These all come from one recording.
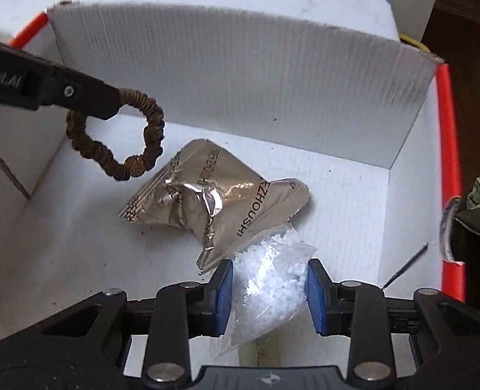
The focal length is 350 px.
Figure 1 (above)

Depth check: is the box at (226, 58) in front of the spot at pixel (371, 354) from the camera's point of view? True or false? False
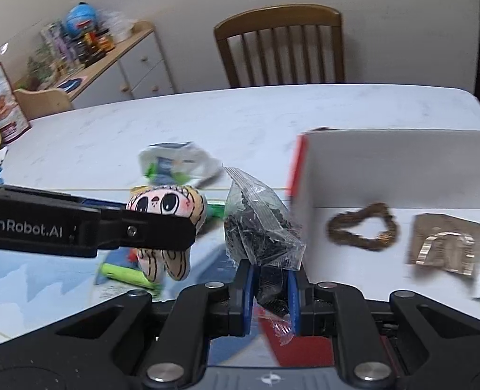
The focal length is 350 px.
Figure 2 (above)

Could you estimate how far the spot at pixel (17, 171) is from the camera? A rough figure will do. 72 cm
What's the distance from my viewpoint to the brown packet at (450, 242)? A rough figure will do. 29 cm
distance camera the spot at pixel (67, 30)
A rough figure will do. 120 cm
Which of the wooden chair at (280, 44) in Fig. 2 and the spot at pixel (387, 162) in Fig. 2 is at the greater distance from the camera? The wooden chair at (280, 44) in Fig. 2
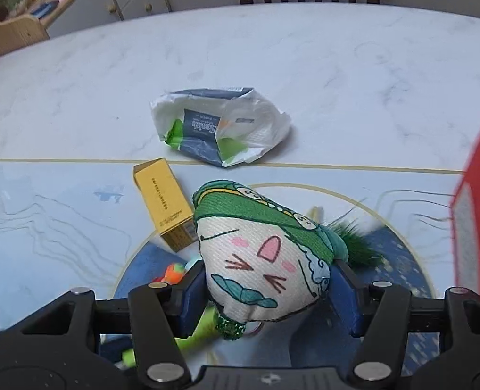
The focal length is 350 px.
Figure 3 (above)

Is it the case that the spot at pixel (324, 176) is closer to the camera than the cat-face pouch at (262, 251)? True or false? False
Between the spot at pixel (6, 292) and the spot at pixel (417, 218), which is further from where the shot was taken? The spot at pixel (6, 292)
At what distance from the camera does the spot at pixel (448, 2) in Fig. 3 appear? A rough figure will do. 92 cm
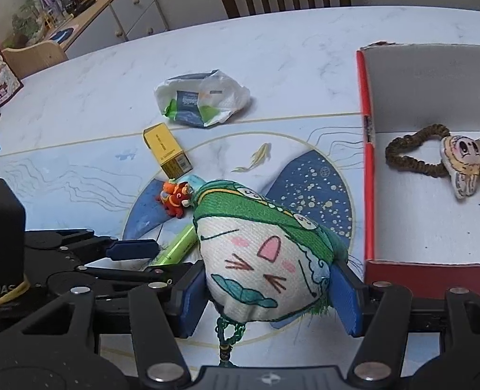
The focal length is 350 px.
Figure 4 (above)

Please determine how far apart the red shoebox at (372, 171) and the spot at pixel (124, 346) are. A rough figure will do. 27 cm
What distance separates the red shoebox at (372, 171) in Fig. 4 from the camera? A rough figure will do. 21 cm
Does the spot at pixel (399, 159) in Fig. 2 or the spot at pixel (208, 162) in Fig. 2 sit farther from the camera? The spot at pixel (208, 162) in Fig. 2
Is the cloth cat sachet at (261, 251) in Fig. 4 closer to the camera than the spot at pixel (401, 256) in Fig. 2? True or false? True
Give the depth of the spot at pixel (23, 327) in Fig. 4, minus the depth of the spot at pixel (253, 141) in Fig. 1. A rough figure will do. -20 cm
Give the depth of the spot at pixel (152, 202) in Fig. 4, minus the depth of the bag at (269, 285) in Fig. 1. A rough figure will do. 26 cm
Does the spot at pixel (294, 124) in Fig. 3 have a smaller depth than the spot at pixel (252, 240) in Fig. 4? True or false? False
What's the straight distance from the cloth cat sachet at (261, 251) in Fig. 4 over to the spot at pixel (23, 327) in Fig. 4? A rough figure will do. 8 cm
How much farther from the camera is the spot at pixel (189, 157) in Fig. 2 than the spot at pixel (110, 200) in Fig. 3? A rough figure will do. 16 cm
